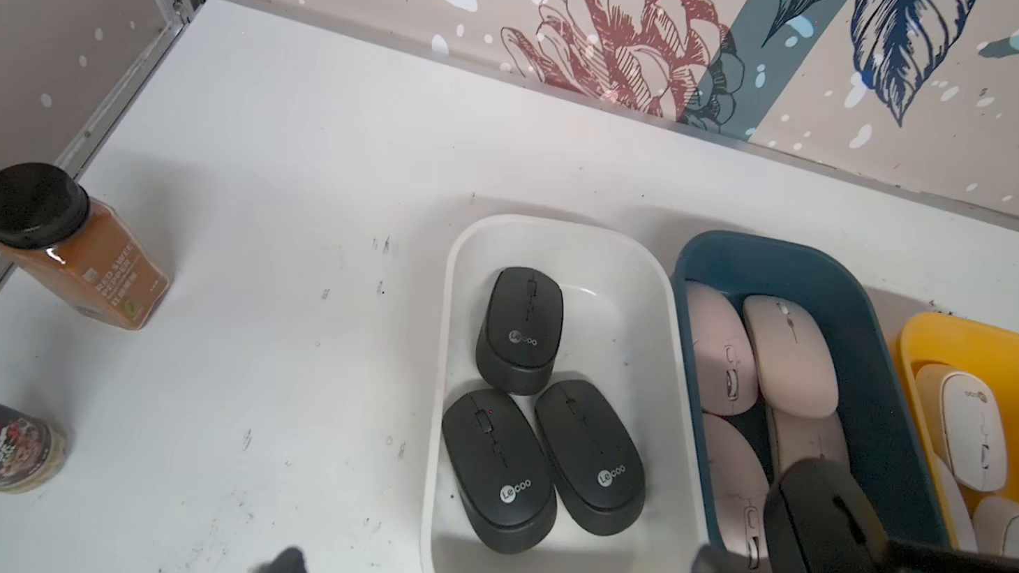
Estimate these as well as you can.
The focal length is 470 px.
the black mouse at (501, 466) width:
0.056 metres.
